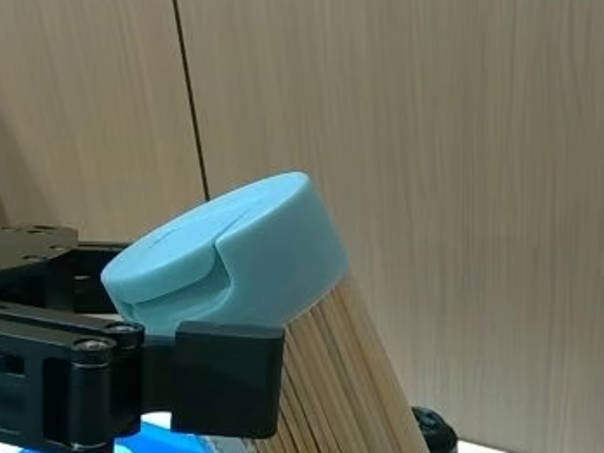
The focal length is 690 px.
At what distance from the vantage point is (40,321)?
115mm

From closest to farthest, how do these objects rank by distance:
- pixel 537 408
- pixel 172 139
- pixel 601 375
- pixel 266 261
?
pixel 266 261, pixel 601 375, pixel 537 408, pixel 172 139

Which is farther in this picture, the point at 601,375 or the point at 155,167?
the point at 155,167

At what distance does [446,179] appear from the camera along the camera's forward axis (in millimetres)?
534

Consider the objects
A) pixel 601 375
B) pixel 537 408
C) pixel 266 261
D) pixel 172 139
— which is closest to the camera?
pixel 266 261

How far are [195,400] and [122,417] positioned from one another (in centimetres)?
1.2

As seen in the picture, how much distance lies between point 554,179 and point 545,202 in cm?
1.8

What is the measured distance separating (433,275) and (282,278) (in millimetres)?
462

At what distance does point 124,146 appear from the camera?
0.710 metres

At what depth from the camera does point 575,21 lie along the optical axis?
449 millimetres

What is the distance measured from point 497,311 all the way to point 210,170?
29.6 cm

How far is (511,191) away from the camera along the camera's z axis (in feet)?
1.670

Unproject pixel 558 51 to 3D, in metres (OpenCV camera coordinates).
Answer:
(0.171, -0.117, 0.460)

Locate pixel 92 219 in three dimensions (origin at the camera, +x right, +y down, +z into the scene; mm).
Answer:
(-234, -7, 775)

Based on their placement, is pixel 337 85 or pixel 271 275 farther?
pixel 337 85

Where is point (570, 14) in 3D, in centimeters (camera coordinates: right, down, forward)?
(17.4, -13.7, 44.8)

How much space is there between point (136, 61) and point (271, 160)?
167 mm

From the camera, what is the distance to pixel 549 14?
1.495ft

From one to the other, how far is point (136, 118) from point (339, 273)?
59.2cm

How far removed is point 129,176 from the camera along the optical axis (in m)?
0.720

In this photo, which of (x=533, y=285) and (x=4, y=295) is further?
(x=533, y=285)

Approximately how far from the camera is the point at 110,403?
4.18 inches

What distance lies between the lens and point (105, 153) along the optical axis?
0.727m
